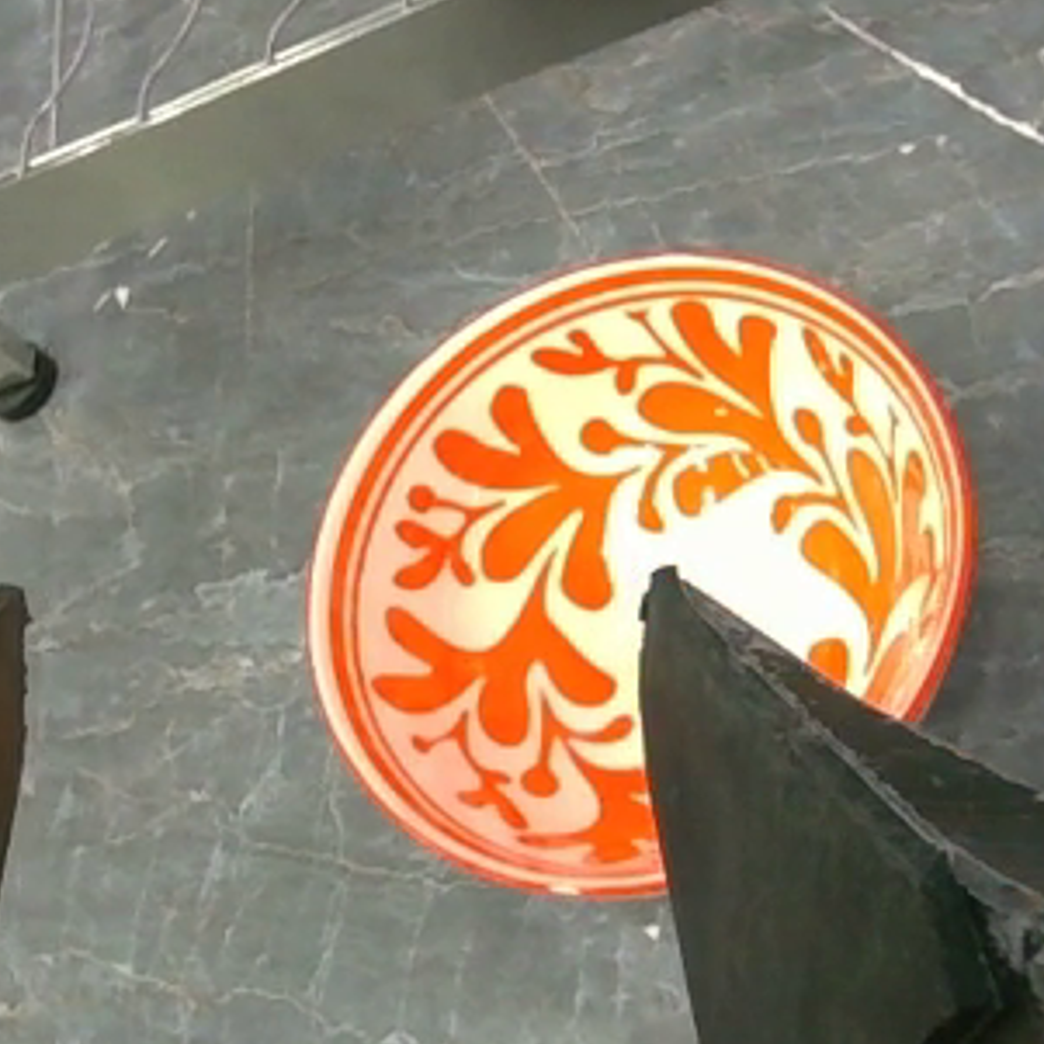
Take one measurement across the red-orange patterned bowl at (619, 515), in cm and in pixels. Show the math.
Real size ≈ 11.3 cm
Opposite edges: (342, 752), (921, 371)
Apparent size = √((921 - 342)² + (752 - 371)²) = 693 px
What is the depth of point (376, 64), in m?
0.307
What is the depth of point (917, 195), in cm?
31.9
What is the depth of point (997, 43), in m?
0.326
